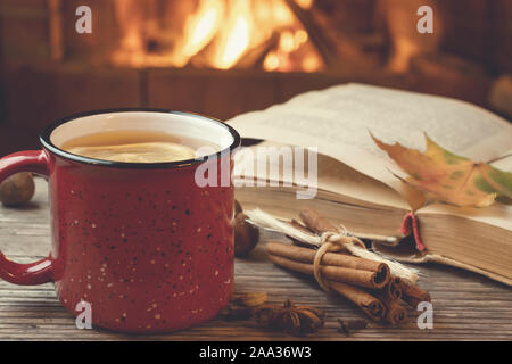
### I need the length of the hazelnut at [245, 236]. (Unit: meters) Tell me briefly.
In the real world, the longest dimension of the hazelnut at [245, 236] is about 0.020m.

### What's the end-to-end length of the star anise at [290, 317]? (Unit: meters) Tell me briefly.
Lengthwise, the star anise at [290, 317] comes in at around 0.029m.

